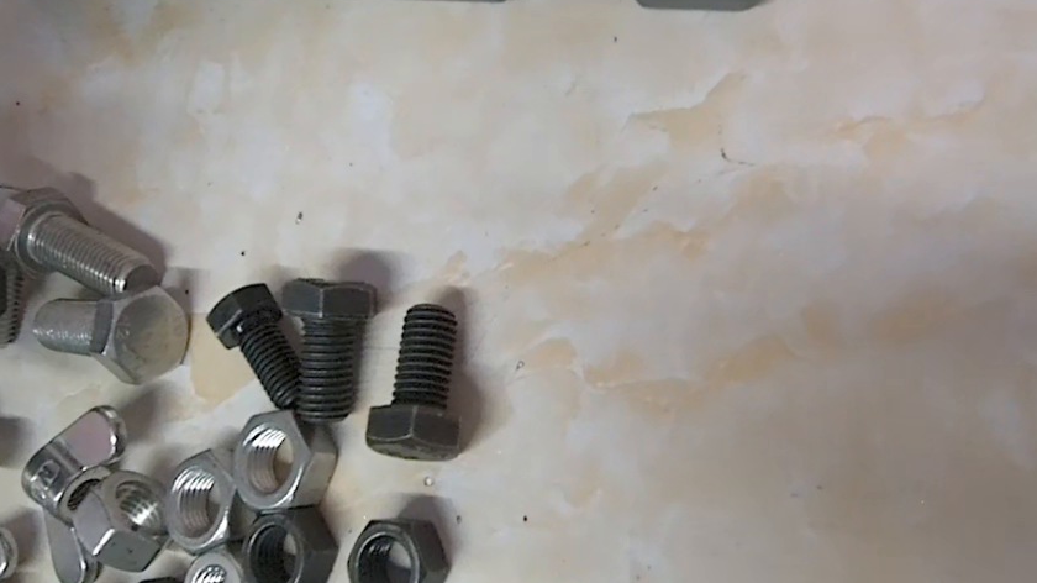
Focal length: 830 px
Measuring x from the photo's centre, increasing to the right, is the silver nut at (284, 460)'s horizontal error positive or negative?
negative
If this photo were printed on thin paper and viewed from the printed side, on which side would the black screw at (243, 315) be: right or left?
left
